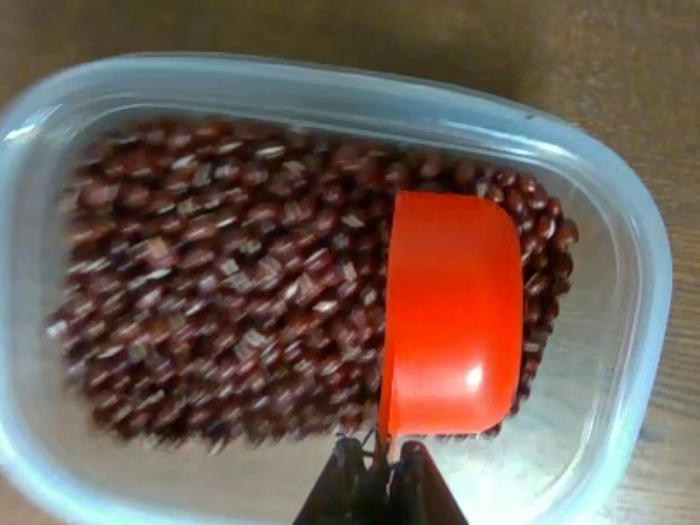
The surface at column 16, row 189 — depth? Don't use digits.
Thirteen centimetres
The surface at column 626, row 9 further away than the surface at column 245, row 298?
Yes
From the camera, how far is the surface at column 113, row 390? Don't use digits.
Sixteen centimetres
From the viewpoint of this shot, is the surface at column 466, row 97 under 6 centimetres away?
No
